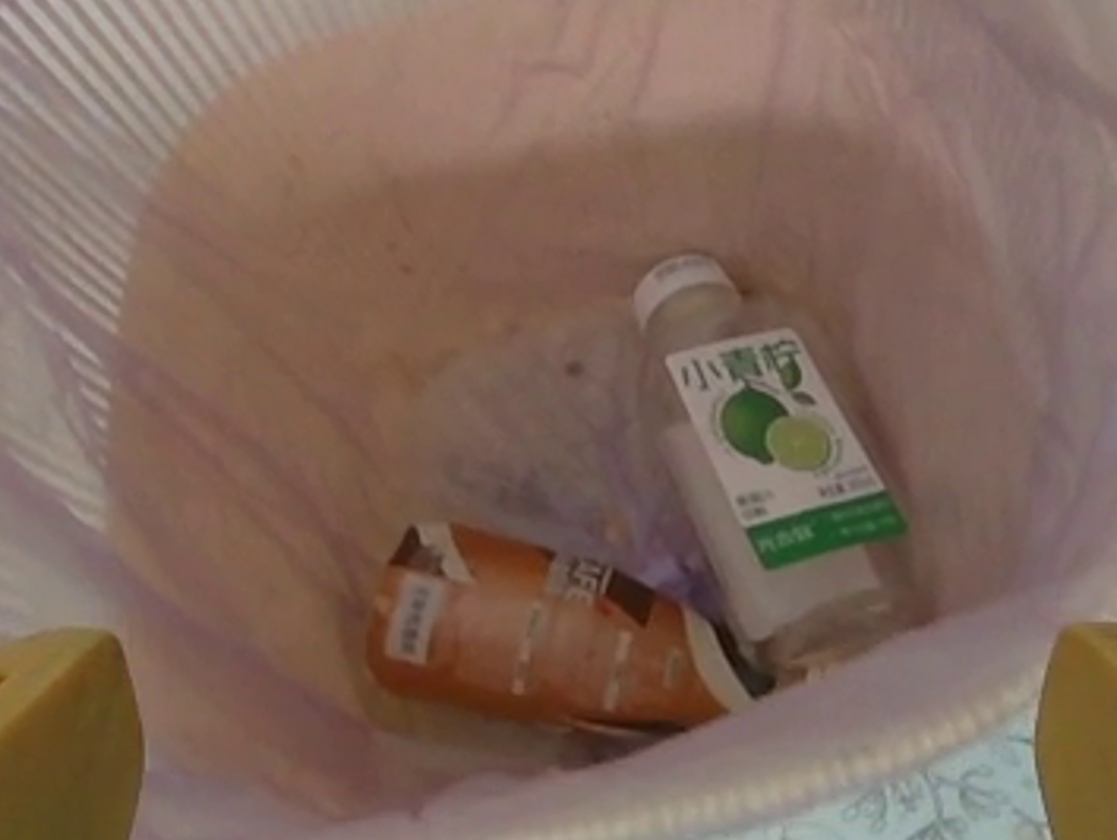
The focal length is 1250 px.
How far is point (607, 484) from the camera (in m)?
0.483
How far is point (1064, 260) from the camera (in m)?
0.243
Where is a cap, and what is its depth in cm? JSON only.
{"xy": [692, 270], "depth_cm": 49.2}
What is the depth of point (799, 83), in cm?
39.3
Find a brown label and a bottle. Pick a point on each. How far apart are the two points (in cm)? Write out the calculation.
Brown label: at (490, 620), depth ~ 41.1 cm
Bottle: at (799, 516), depth ~ 40.3 cm
Offset across the image ~ 10.7 cm
Depth offset = 41.1 - 40.3 = 0.8 cm
Total distance = sqrt(offset across the image**2 + depth offset**2) = sqrt(10.7**2 + 0.8**2) = 10.7 cm
